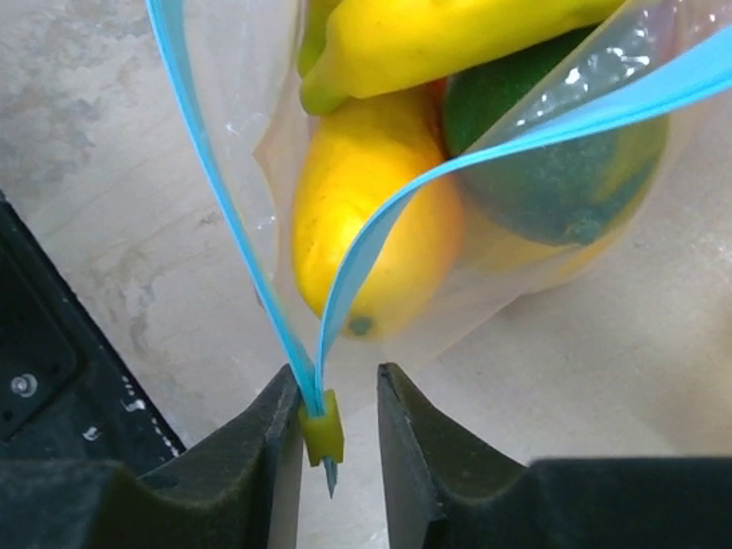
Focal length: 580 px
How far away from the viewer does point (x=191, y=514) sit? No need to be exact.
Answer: Estimated at 5 centimetres.
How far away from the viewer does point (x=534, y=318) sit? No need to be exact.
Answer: Estimated at 28 centimetres.
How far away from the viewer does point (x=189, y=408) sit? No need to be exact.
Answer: Estimated at 31 centimetres.
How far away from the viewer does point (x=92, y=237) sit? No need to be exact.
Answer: Estimated at 35 centimetres.
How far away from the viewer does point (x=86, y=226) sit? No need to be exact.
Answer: Estimated at 35 centimetres.
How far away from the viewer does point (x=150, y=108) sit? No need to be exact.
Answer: Estimated at 35 centimetres.
